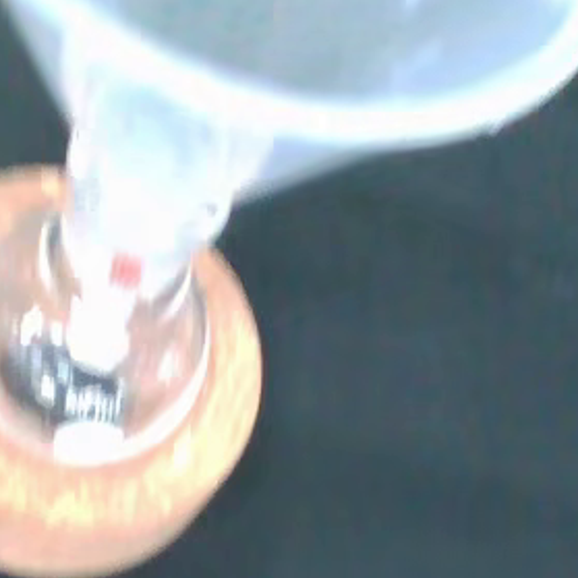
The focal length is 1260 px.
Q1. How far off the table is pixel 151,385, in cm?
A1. It's 4 centimeters up.

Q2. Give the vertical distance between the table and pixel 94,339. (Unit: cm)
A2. It's 5 centimeters up.

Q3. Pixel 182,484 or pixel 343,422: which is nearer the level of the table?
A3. It's pixel 343,422.

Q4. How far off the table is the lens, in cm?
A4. The camera is at 26 centimeters.

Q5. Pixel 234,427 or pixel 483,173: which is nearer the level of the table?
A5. Pixel 483,173 is lower.

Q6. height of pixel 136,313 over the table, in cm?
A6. It's 6 centimeters up.

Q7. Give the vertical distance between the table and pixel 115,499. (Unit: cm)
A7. It's 3 centimeters up.

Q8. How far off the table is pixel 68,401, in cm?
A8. It's 4 centimeters up.

